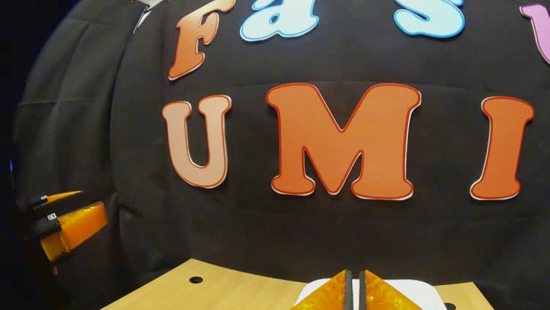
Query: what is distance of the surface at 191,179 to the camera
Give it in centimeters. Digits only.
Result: 71.7
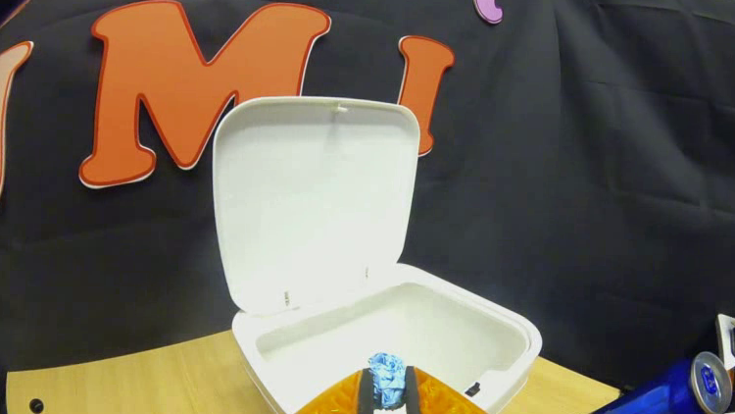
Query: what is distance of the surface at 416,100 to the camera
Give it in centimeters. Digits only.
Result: 60.3
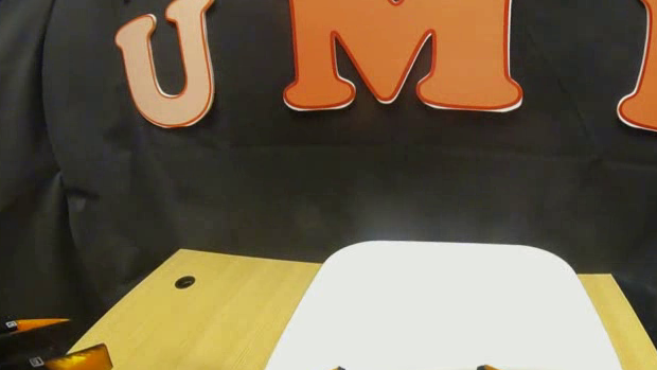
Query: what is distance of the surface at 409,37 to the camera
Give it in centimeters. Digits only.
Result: 39.6
